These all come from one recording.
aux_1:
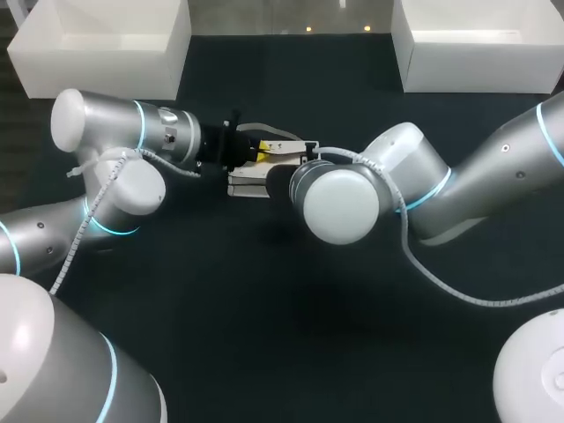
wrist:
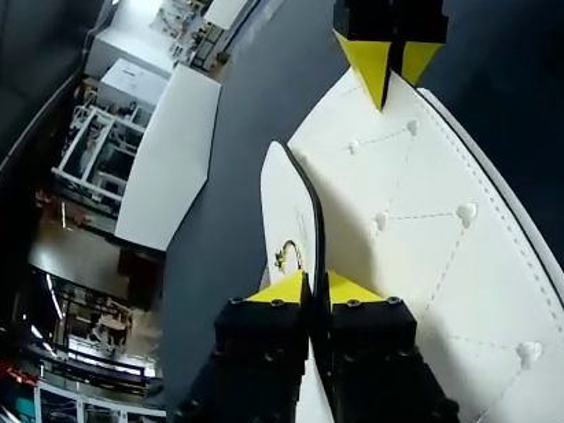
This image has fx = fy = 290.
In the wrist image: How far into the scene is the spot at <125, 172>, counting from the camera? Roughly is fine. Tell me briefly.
Somewhere near 329 centimeters.
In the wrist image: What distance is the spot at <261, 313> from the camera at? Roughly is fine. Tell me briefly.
Around 9 centimeters.
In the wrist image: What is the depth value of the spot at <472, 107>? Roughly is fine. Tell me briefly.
14 centimeters or so.
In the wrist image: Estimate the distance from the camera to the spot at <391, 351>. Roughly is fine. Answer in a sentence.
That's 7 centimeters.
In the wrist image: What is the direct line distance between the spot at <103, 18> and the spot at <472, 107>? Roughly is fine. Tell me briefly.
Close to 643 centimeters.
